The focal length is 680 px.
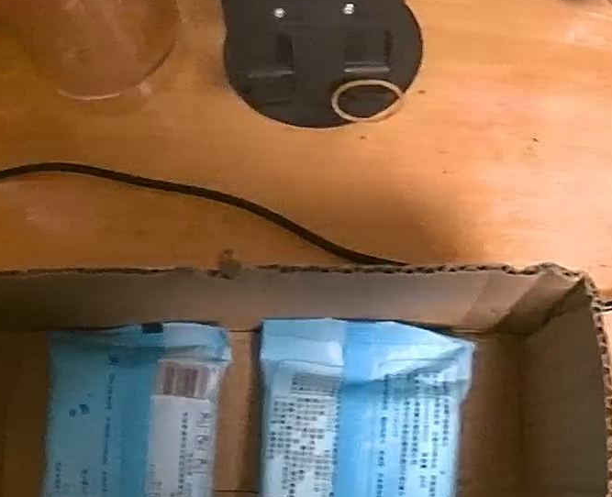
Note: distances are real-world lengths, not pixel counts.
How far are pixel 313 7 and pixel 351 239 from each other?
9.7 cm

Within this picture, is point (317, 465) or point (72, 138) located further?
point (72, 138)

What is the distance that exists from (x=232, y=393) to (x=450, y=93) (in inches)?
6.50

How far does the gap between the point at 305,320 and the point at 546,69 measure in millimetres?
171

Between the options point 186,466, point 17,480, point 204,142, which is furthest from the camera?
point 204,142

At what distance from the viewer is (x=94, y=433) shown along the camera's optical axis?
0.234m

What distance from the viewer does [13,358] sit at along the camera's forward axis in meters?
0.271

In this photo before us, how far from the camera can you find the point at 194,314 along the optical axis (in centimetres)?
24.7

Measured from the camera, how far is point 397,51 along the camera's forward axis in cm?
25.2

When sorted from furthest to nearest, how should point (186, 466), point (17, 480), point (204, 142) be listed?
point (204, 142) > point (17, 480) > point (186, 466)

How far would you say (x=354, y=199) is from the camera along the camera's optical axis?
0.289 meters

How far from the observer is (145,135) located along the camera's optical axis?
308 mm

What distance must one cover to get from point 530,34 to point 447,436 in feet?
0.659

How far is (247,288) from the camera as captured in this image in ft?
0.726

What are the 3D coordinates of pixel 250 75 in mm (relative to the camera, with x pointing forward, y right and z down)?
(261, -22, -68)

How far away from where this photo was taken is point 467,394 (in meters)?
0.249

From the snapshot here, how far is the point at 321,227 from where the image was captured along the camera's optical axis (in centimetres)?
28.6

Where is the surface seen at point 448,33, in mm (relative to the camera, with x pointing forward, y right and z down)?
(315, 67, -106)

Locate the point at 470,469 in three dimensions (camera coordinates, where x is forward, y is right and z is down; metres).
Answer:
(0.241, 0.062, 0.082)

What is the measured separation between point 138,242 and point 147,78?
0.248 ft

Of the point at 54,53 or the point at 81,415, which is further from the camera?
the point at 54,53

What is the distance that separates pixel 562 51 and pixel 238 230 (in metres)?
0.179
